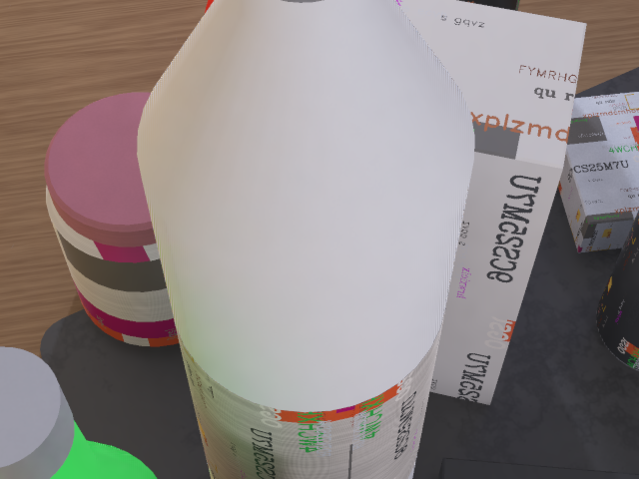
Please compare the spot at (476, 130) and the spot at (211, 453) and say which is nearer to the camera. The spot at (476, 130).
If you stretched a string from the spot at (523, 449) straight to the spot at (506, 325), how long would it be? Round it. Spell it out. Eight centimetres.
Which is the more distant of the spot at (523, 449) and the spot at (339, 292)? The spot at (523, 449).
